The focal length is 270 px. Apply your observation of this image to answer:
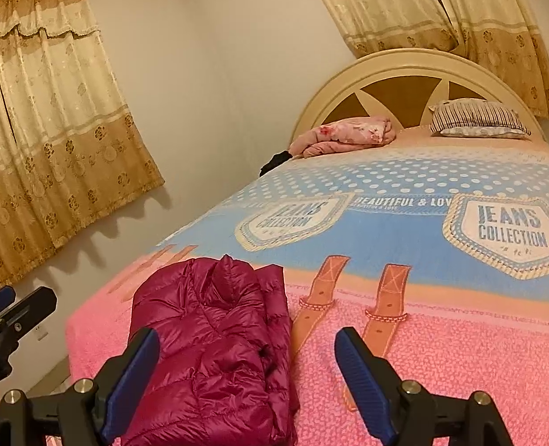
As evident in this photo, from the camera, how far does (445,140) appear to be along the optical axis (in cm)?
117.6

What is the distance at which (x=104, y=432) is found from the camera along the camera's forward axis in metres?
0.049

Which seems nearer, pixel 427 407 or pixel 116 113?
pixel 427 407

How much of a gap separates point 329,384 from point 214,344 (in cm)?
14.4

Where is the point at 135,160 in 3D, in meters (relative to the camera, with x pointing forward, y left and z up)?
(1.580, 0.882, 0.430)

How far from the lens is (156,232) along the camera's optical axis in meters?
1.754

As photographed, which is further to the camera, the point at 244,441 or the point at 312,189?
the point at 312,189

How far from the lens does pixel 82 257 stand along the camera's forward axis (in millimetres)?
1329

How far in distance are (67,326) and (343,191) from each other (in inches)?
35.99

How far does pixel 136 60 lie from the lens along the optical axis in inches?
62.58

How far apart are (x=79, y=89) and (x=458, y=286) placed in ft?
6.434

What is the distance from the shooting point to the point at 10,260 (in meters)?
0.938

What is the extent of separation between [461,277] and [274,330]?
0.314 meters

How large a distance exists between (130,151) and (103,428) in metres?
1.813

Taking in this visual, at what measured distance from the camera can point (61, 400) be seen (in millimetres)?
52

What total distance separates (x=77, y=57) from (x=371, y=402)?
6.717 ft

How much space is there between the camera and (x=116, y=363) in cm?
7.9

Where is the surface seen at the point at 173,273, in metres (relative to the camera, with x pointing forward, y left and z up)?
(0.397, 0.156, -0.076)

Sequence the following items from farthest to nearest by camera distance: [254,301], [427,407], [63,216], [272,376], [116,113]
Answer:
[116,113] → [63,216] → [254,301] → [272,376] → [427,407]

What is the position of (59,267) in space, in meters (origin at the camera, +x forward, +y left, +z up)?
(1.203, 1.229, -0.218)

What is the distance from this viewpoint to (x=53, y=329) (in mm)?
1108

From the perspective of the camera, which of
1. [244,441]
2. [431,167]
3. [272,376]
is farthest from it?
[431,167]

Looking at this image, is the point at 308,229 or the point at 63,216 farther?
the point at 63,216
